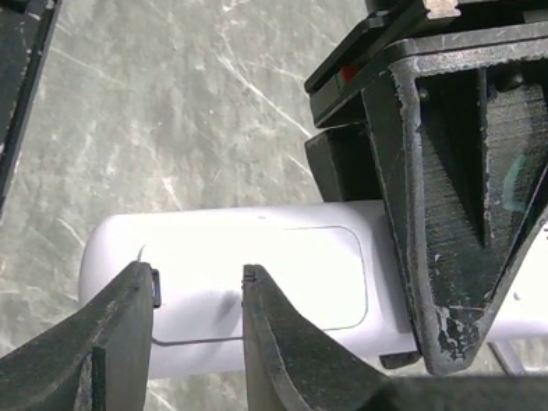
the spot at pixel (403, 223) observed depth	16 centimetres
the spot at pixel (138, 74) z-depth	39 centimetres
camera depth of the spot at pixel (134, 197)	36 centimetres
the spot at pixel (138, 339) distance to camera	12 centimetres
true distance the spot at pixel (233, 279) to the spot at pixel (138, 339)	4 centimetres
